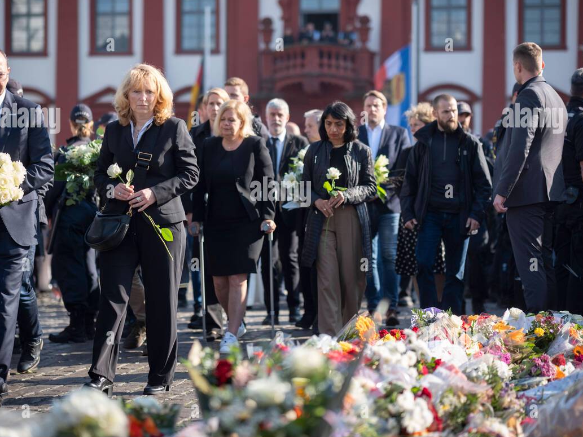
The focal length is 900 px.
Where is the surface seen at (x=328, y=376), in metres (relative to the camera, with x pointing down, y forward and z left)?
(0.53, 3.01, -0.12)

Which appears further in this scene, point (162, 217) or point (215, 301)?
point (215, 301)

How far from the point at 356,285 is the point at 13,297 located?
3059 mm

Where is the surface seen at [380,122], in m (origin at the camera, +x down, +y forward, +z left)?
(-1.05, 9.90, -0.97)

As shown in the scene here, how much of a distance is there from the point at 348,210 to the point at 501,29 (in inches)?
861

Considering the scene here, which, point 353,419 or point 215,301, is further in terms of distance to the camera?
point 215,301

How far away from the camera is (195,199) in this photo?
8.00 m

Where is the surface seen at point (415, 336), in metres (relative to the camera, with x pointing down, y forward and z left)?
(0.62, 4.72, -0.65)

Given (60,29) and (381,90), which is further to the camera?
(60,29)

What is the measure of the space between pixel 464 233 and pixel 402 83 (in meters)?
10.1

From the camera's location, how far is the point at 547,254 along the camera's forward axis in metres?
7.44

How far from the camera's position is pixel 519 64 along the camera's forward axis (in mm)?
7390

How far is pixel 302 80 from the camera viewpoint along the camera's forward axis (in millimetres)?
27552

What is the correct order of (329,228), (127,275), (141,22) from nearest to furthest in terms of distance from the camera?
1. (127,275)
2. (329,228)
3. (141,22)

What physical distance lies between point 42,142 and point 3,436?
385 cm

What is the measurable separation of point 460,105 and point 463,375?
22.5 feet

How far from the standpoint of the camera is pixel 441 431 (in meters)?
3.56

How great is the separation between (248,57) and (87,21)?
5534mm

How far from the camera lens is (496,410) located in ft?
13.0

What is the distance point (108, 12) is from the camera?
96.4 feet

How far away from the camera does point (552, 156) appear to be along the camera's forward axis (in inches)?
288

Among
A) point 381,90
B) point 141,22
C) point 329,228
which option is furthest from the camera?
point 141,22

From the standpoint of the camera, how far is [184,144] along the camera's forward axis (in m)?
6.19
